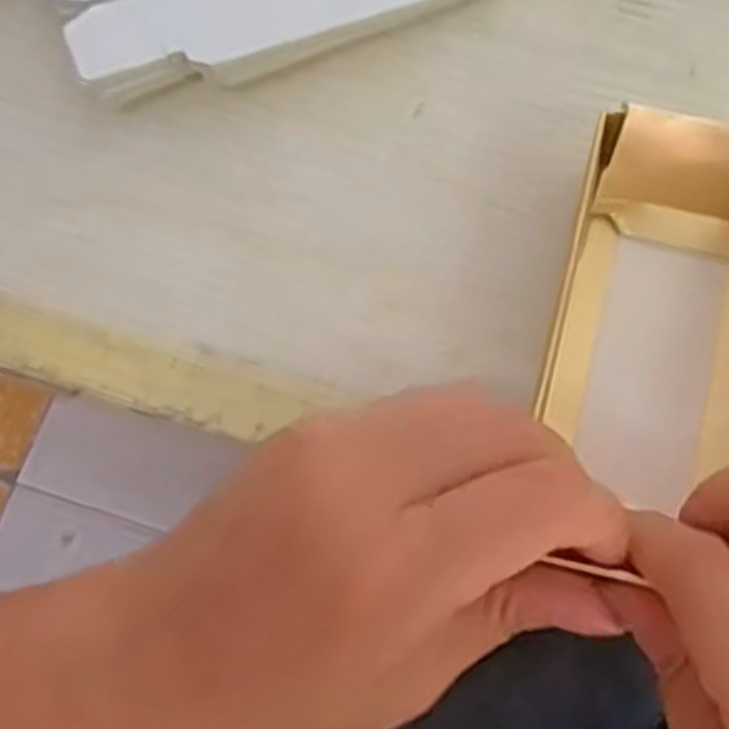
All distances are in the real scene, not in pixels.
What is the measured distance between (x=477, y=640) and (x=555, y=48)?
170mm

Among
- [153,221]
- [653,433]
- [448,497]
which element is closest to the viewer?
[448,497]

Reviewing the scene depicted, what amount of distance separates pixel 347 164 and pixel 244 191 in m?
0.03

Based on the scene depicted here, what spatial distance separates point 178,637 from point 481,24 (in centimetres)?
19.0

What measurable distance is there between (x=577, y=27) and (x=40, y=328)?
17.7cm

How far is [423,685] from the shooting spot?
21.5 centimetres

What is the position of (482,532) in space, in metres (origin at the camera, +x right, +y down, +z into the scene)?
(0.023, 0.032, 0.190)

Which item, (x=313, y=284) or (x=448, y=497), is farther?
(x=313, y=284)

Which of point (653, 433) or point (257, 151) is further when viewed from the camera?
point (257, 151)

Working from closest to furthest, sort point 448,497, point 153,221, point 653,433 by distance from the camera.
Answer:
point 448,497
point 653,433
point 153,221

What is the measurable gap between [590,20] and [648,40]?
0.02 meters

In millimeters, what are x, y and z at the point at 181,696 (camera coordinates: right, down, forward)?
(-37, 68, 212)

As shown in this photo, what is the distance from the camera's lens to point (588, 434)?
0.25m

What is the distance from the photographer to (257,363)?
268 millimetres

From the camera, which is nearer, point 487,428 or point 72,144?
point 487,428

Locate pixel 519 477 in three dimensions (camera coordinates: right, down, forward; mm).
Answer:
(31, 22, 195)

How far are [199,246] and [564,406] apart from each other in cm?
10.9

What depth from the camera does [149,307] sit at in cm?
27.3

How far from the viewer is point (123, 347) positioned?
0.895ft

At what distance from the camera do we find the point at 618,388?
0.26 meters

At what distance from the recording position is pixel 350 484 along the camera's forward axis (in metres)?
0.19

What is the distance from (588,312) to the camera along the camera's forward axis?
0.26m

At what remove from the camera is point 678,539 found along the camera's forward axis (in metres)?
0.20
